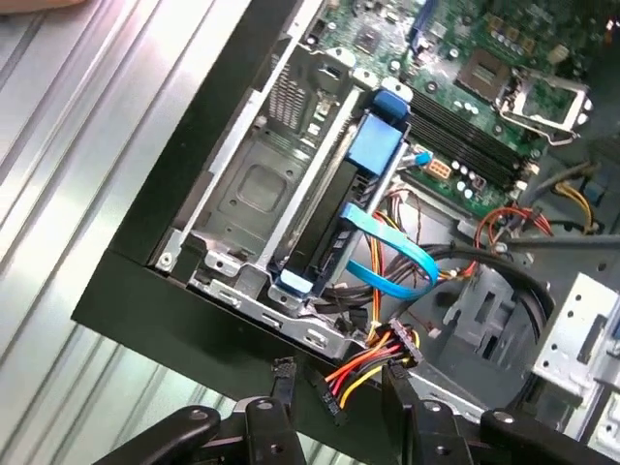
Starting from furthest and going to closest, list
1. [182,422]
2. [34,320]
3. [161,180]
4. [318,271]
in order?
[34,320] → [318,271] → [161,180] → [182,422]

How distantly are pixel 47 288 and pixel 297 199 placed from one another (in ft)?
0.86

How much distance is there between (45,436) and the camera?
1.069ft

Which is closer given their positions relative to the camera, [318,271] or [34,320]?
[318,271]

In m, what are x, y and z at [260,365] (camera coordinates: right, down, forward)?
(-0.023, 0.059, 0.177)

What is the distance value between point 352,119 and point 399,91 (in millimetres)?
29

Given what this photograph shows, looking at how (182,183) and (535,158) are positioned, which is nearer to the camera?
(182,183)

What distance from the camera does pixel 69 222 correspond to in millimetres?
330

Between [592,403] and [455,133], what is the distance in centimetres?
23.4

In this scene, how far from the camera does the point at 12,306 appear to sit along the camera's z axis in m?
0.32

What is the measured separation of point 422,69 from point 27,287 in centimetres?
40.1

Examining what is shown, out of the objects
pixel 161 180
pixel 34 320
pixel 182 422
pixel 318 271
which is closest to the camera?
pixel 182 422

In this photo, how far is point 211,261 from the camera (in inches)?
7.42

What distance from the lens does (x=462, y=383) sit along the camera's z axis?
1.008 ft

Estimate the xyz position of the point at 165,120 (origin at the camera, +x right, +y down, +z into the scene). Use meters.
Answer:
(-0.129, -0.104, 0.341)

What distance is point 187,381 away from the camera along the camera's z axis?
340 millimetres

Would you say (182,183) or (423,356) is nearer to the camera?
(182,183)

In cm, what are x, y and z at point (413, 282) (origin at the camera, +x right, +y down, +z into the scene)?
(9.1, 4.0, 33.8)

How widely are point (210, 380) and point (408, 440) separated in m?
0.10

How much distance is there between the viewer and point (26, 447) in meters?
0.32

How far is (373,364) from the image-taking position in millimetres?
175

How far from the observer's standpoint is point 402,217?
1.177ft

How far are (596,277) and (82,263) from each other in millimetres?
390
